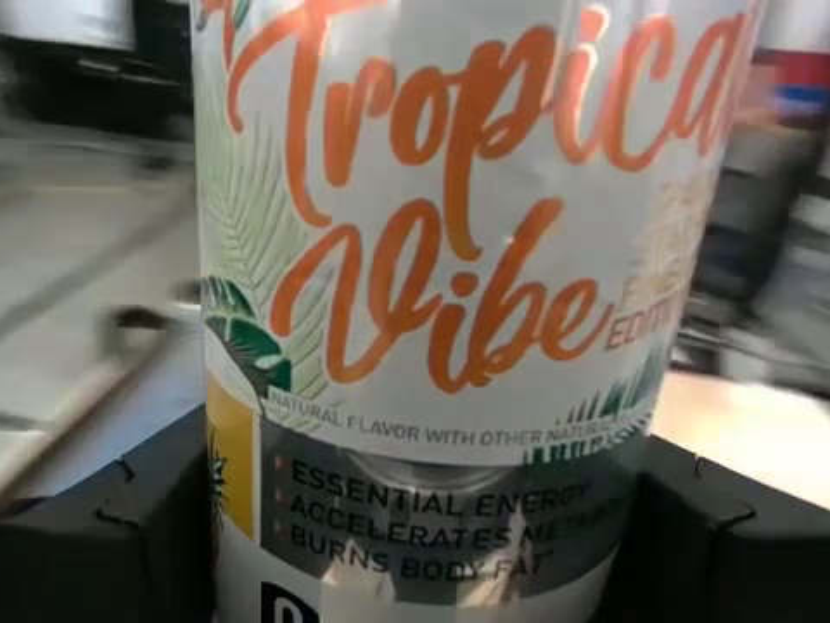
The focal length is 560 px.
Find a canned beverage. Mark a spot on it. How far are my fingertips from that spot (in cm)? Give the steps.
Where the fingertips would meet: at (390, 415), depth ≈ 11.0 cm
Canned beverage: at (460, 149), depth ≈ 4.9 cm
Ahead = object depth - fingertip depth = 4.9 - 11.0 = -6.1 cm
Right of the fingertips ≈ 0.1 cm
Down from the fingertips ≈ -3.4 cm
Total distance = √(ahead² + right² + down²) = √((-6.1)² + 0.1² + (-3.4)²) = 7.0 cm
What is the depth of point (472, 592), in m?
0.060
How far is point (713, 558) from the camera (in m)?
0.060
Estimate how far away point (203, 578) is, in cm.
7.9
